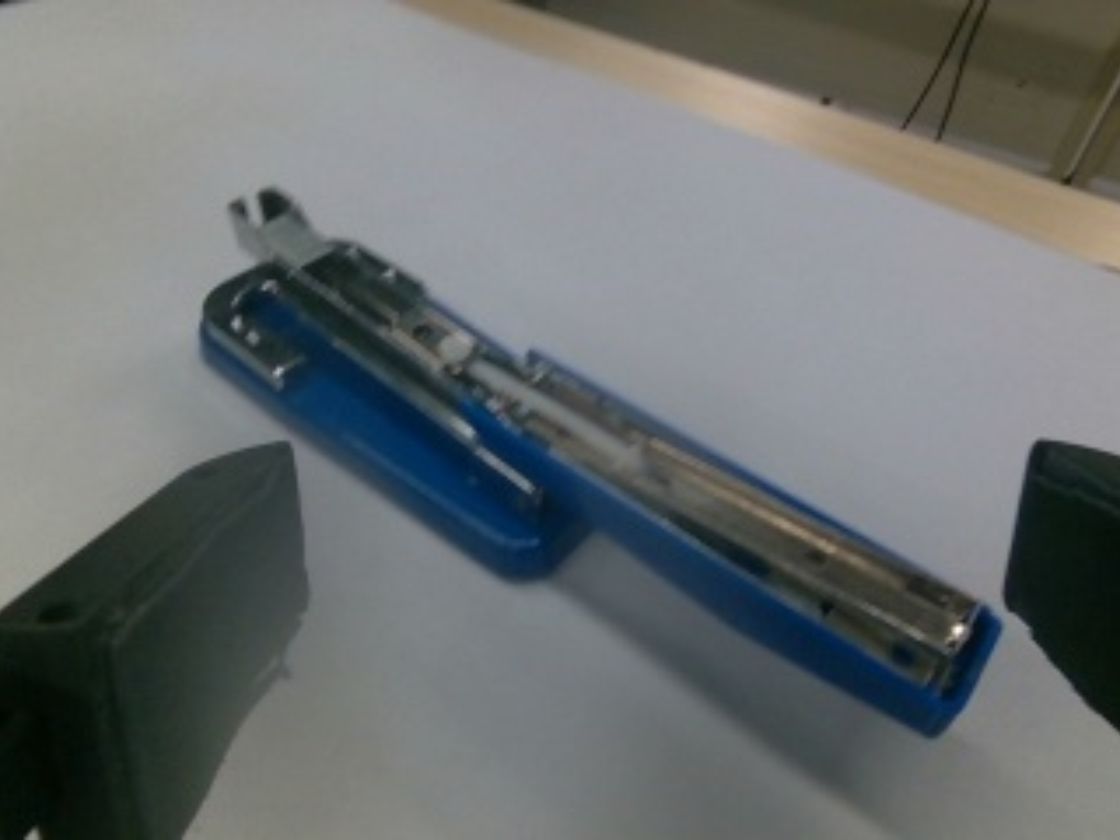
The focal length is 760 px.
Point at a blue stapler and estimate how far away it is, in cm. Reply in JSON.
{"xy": [512, 453], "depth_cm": 16.8}
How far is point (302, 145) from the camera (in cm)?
31.7
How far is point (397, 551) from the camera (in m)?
0.180
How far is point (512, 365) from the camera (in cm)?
18.0
